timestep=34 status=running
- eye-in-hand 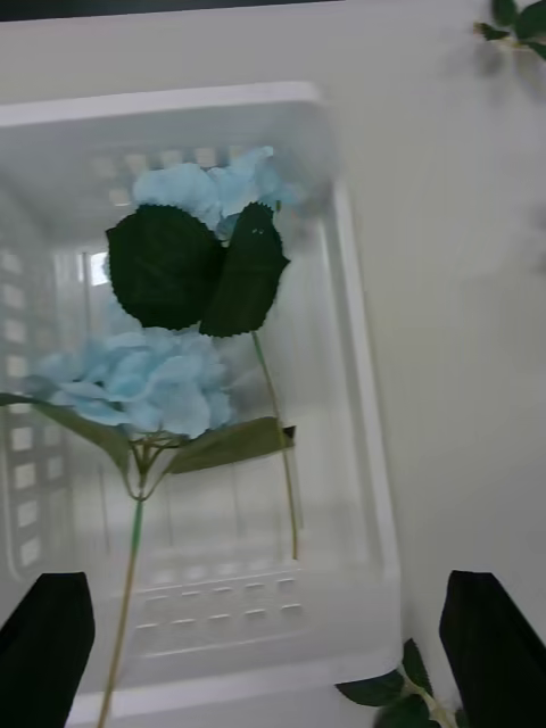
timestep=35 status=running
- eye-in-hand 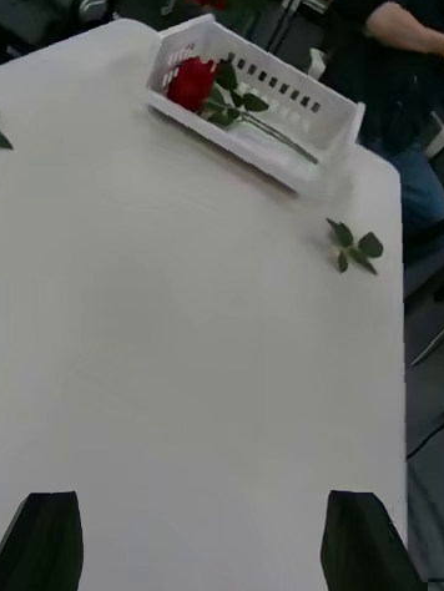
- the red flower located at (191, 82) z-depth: 79 cm.
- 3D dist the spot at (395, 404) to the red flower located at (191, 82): 58 cm.
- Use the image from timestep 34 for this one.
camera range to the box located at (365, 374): 35 cm.
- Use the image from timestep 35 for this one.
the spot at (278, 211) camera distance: 78 cm.
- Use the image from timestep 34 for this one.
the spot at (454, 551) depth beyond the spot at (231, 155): 5 cm.
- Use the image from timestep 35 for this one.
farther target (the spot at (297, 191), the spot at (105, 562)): The spot at (297, 191).
